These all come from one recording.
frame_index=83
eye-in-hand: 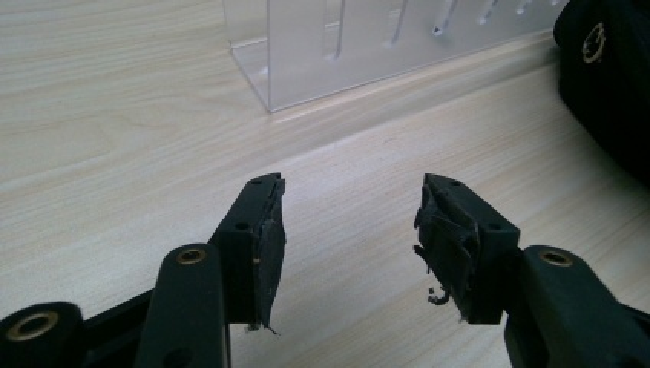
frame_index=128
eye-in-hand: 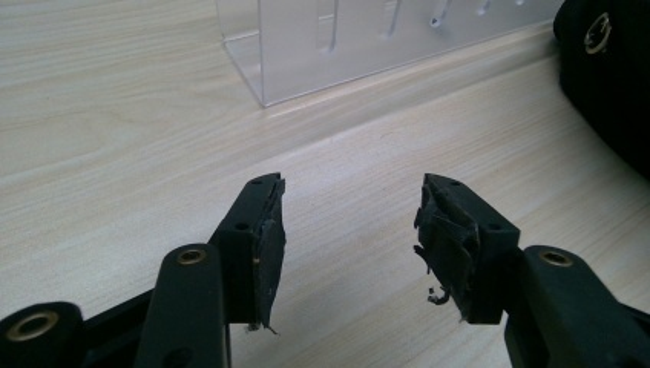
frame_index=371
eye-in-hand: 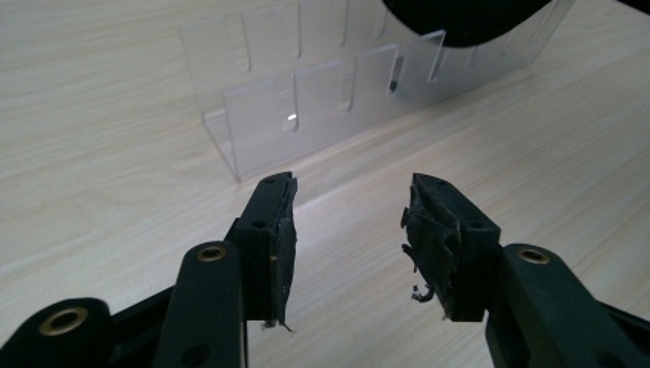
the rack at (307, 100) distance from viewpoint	7.5 inches
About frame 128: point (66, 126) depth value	6.9 inches
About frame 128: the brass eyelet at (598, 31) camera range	8.1 inches
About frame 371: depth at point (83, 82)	10.3 inches
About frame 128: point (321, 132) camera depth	7.6 inches
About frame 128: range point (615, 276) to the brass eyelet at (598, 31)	5.9 inches
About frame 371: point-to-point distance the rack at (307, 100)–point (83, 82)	7.8 inches
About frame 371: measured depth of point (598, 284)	7.7 inches
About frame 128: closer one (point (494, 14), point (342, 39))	point (342, 39)
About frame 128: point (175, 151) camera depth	6.9 inches
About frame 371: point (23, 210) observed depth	7.5 inches
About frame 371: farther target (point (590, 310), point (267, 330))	point (267, 330)
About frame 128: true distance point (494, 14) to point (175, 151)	9.0 inches
